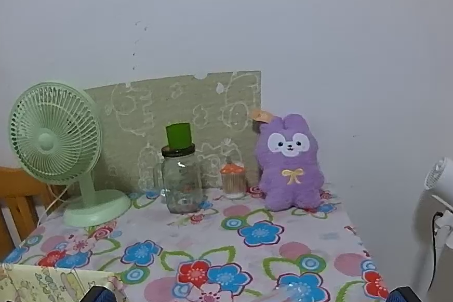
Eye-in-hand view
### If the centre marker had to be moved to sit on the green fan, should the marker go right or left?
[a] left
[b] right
a

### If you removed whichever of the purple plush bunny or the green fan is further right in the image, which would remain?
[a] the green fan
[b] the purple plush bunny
a

